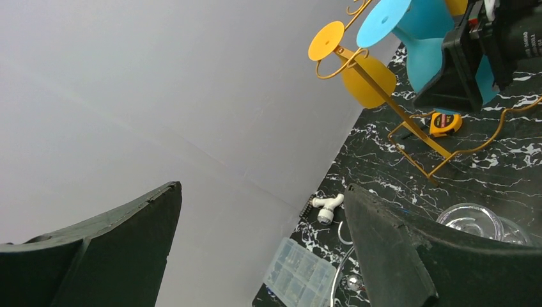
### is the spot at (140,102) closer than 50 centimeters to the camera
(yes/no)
no

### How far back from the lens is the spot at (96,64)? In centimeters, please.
Roughly 55.2 centimeters from the viewpoint.

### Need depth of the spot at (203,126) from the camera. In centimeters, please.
The depth is 66.0 centimeters.

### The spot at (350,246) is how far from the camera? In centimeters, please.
63.7 centimeters from the camera.

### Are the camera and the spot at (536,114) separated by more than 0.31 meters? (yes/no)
yes

